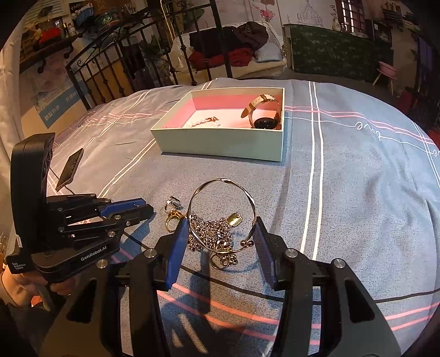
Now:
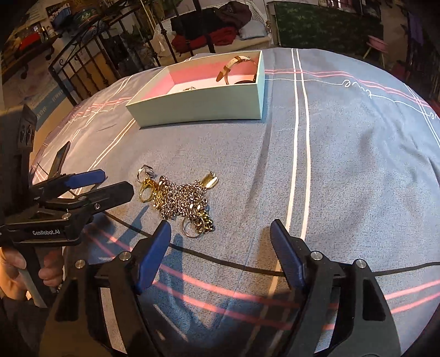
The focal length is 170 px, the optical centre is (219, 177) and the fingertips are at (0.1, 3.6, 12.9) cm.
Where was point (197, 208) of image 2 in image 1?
[223, 244]
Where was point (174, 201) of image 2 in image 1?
[202, 235]
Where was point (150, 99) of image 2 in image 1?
[176, 128]
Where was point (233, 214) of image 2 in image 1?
[253, 251]
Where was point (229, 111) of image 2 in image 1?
[253, 152]
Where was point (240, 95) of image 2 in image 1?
[265, 140]
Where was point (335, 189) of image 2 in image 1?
[340, 234]
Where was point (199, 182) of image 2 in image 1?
[224, 220]
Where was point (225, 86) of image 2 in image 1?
[253, 130]
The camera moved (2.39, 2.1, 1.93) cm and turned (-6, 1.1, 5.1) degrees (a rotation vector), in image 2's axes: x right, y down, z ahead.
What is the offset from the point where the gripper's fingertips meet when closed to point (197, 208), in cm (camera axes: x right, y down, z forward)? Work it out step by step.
Same point in image 1: (223, 244)
Lens distortion: small
With the camera's turn undone = (223, 244) rotated by (6, -1.1, -5.1) degrees = (225, 224)
Parallax in x = 225 - 197 = 28 px
Pixels from centre = 225 - 219 = 6 px
Depth = (focal length * move right - pixels from centre * move ahead) / parallax = (170 * 2.39 - 6 * 1.93) / 28 = (406.3 - 11.58) / 28 = 394.72 / 28 = 14.1 cm
Right of the camera = (x - centre x) * depth / focal length = (197 - 219) * 14.1 / 170 = -1.8 cm
Down from the camera = (y - centre y) * depth / focal length = (208 - 177) * 14.1 / 170 = 2.6 cm
Offset = (right, down, depth) - fingertips = (-1.8, 2.6, 14.1) - (0.1, 3.6, 12.9) = (-1.9, -1.0, 1.2) cm
Would closing now pinch that exact spot? maybe
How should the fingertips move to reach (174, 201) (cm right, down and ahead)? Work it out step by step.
Same point in image 1: (202, 235)
Lens distortion: small
With the camera's turn undone = (202, 235) rotated by (6, -1.1, -5.1) degrees = (204, 217)
Parallax in x = 204 - 174 = 30 px
Pixels from centre = 204 - 219 = -15 px
Depth = (focal length * move right - pixels from centre * move ahead) / parallax = (170 * 2.39 - (-15) * 1.93) / 30 = (406.3 - (-28.95)) / 30 = 435.25 / 30 = 14.5 cm
Right of the camera ≈ -4.0 cm
Down from the camera ≈ 2.1 cm
Offset = (right, down, depth) - fingertips = (-4.0, 2.1, 14.5) - (0.1, 3.6, 12.9) = (-4.1, -1.5, 1.6) cm
Would closing now pinch that exact spot? no
